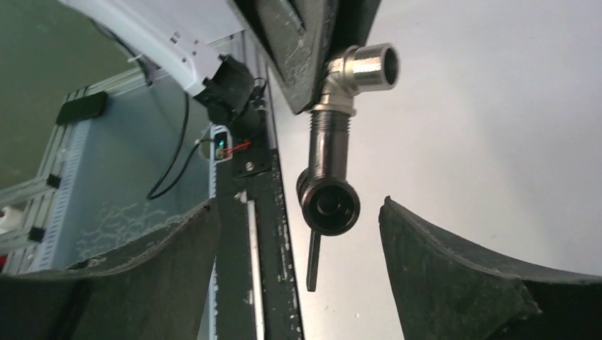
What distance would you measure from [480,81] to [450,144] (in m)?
0.125

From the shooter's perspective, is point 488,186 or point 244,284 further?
point 244,284

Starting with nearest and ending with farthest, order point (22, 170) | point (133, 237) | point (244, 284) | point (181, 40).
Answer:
point (181, 40)
point (244, 284)
point (133, 237)
point (22, 170)

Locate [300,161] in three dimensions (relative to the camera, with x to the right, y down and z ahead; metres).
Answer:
(-0.005, -0.014, 0.511)

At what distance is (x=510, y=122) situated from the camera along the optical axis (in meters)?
0.434

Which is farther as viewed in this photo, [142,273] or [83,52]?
[83,52]

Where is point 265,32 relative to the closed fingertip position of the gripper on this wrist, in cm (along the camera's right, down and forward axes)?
(-1.8, -8.6, 0.3)

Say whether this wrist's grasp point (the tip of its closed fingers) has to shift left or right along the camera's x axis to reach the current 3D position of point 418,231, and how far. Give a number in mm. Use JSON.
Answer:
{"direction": "right", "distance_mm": 40}

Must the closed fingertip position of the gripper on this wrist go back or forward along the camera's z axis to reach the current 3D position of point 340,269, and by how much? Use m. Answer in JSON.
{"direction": "forward", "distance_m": 0.261}

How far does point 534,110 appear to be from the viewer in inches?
17.00

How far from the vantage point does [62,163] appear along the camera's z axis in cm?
70.1

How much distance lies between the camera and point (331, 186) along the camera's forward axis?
135 mm

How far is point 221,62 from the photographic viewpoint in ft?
1.463

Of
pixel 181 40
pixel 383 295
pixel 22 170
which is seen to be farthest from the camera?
pixel 22 170

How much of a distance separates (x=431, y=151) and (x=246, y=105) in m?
0.297

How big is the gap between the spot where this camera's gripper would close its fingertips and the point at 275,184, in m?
0.355

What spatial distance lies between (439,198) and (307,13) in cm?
35.0

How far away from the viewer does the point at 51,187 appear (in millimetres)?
657

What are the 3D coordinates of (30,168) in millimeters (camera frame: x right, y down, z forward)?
(-662, -3, 732)

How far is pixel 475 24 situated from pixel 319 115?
1.790 ft

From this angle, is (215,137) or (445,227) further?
(215,137)

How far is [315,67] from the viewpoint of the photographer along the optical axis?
13.6cm

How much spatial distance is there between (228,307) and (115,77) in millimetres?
708

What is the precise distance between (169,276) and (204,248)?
0.031 meters

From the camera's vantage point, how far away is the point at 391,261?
127 millimetres

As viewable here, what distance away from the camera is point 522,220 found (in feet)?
1.220

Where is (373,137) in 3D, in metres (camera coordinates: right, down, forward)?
(0.112, -0.052, 0.490)
